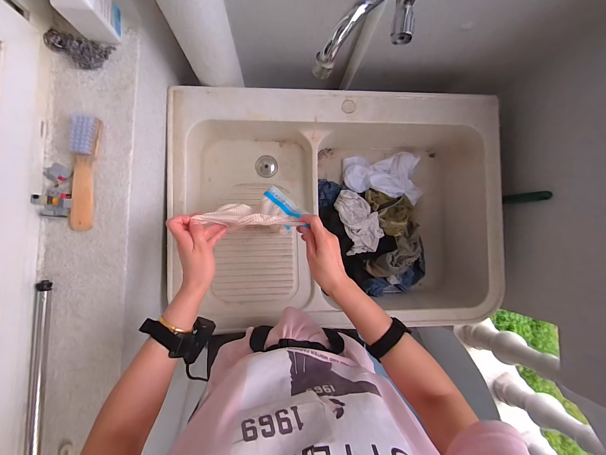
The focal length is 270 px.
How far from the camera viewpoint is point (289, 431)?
25.5cm

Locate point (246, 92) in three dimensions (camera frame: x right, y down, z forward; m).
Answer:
(-0.141, -0.333, 0.663)

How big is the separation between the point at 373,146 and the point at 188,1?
61.0 centimetres

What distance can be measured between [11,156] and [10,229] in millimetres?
113

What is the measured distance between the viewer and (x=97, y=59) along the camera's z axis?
1.624 feet

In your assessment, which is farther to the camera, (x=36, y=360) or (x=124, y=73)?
(x=124, y=73)

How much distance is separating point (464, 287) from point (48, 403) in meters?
0.97

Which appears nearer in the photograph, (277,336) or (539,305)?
(277,336)

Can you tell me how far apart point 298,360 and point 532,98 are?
3.041ft

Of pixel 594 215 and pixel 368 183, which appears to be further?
pixel 368 183

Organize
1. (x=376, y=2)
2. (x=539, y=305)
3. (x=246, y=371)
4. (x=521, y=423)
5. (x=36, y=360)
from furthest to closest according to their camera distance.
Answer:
(x=521, y=423) > (x=539, y=305) > (x=36, y=360) > (x=246, y=371) > (x=376, y=2)

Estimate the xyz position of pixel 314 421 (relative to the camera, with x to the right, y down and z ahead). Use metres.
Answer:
(0.011, 0.189, 0.261)

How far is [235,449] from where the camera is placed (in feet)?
0.77

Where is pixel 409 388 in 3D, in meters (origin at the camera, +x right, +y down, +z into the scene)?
(0.153, 0.230, 0.385)

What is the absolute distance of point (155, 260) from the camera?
2.012 feet

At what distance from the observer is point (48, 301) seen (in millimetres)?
473

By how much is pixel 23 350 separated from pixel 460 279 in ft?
3.22

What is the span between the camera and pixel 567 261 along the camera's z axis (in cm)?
62.3

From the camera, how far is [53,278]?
0.48 metres

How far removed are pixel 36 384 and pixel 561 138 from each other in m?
1.22

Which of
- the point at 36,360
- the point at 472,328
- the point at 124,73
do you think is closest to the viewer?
the point at 36,360

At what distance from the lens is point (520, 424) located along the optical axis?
1.06 m

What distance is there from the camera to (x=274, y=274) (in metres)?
0.71
